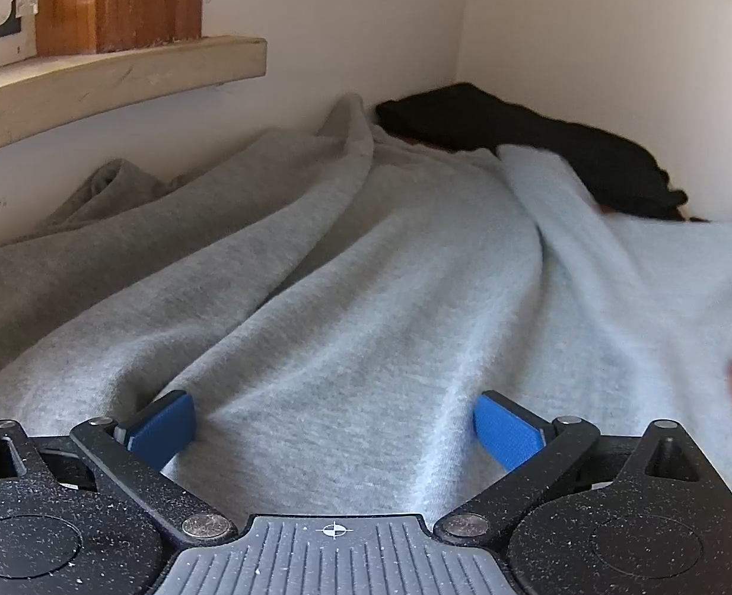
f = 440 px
**Find the distance between pixel (x=555, y=44) and the camera. Tell me briefly.**
About 0.604 metres from the camera.

**Find the distance between pixel (x=177, y=58) and the camera. Tell me briefly.**
About 0.203 metres from the camera.

**Find the distance between pixel (x=234, y=505) and the camera. Tell me briefly.**
About 0.119 metres from the camera.

**Find the distance between pixel (x=0, y=134) and the camera. Tell me briefly.**
About 0.133 metres from the camera.

**Find the distance between pixel (x=226, y=174) and the camera. Tell me briefly.**
About 0.254 metres from the camera.

**Find the distance between pixel (x=24, y=382) and the camera. Tell me briefly.**
About 0.131 metres from the camera.

**What depth would a depth sensor at the camera report for pixel (x=95, y=462)? Tell me briefly.**
About 0.074 metres from the camera.

**need distance pixel (x=226, y=174) to pixel (x=0, y=134)
Tell me briefly.**
roughly 0.142 metres

